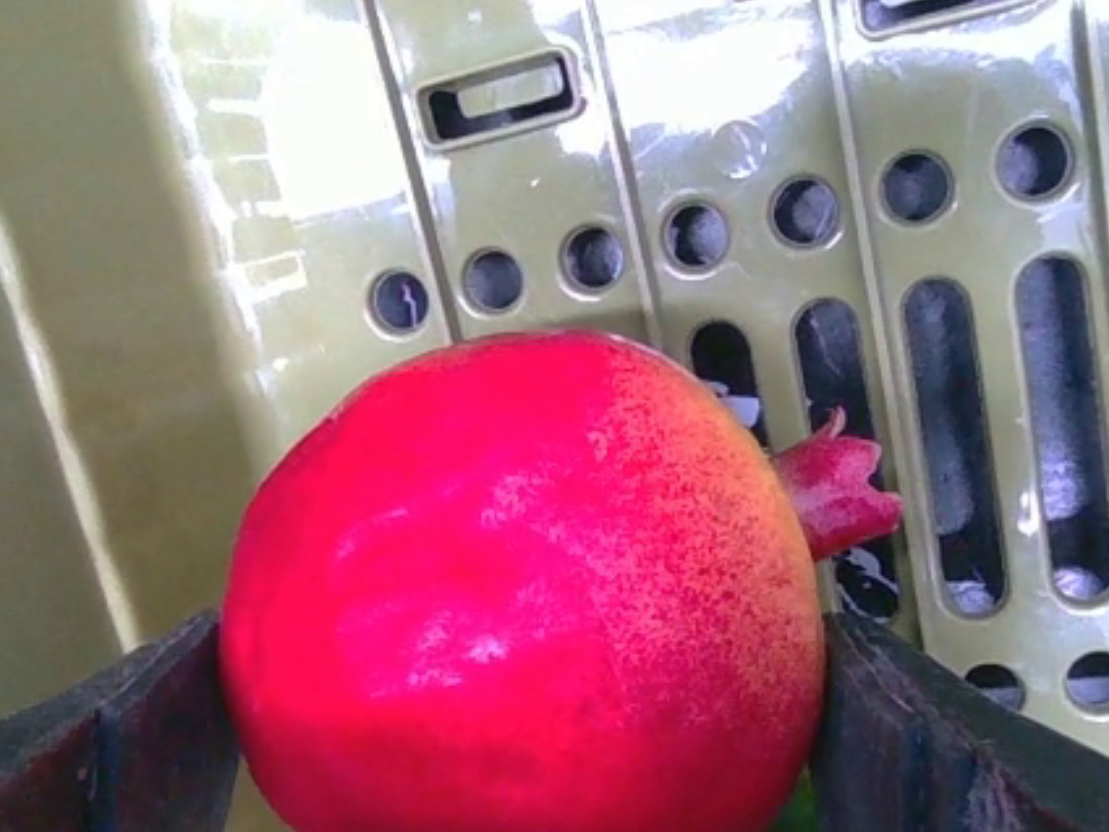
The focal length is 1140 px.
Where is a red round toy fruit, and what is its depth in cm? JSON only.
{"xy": [524, 610], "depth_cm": 11.1}
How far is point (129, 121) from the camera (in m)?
0.169
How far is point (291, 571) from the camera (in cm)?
11.7
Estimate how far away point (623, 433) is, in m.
0.119
